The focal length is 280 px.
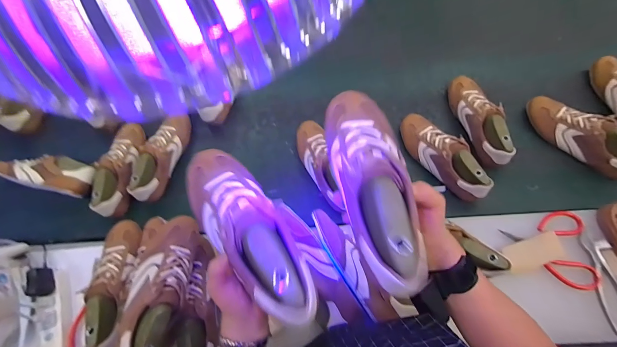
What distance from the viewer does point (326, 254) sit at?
0.539m

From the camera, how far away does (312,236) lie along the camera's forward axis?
0.543 m

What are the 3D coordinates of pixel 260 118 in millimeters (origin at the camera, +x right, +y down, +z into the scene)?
(-139, -160, 823)

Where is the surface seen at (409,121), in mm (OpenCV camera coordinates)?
(267, -138, 753)

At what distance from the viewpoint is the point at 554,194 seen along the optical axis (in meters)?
0.693

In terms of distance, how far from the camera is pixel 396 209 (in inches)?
10.67

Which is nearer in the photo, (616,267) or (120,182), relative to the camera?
(616,267)

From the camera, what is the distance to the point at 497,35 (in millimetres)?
927

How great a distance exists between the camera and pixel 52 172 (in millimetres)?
729

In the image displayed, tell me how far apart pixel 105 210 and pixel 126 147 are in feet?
0.558

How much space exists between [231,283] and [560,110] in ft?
2.826

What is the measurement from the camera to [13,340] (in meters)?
0.572

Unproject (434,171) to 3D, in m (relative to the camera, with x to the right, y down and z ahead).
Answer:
(0.311, -0.004, 0.701)

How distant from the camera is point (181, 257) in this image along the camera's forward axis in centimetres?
53.4

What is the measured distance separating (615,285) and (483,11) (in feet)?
2.825

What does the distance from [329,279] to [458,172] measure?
38.2cm

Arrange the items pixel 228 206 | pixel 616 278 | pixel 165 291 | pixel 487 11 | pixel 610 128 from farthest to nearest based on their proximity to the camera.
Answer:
1. pixel 487 11
2. pixel 610 128
3. pixel 616 278
4. pixel 165 291
5. pixel 228 206

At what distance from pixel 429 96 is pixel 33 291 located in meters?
1.041

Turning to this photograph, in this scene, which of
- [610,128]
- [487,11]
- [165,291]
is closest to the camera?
[165,291]

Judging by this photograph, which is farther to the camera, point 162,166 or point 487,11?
point 487,11

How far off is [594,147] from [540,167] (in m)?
0.112

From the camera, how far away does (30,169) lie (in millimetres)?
728

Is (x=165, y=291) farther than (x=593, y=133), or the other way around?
(x=593, y=133)
